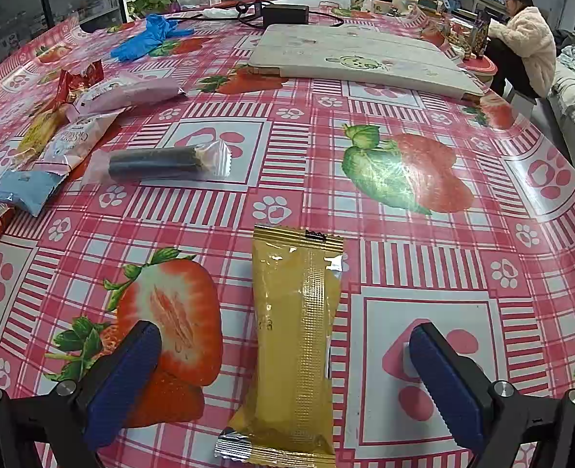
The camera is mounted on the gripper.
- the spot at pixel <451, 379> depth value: 7.1 centimetres
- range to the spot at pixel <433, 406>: 9.2 centimetres
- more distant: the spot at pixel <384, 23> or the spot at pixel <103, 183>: the spot at pixel <384, 23>
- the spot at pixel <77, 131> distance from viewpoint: 17.1 centimetres
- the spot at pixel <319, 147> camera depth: 17.9 centimetres
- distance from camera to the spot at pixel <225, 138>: 18.4 centimetres
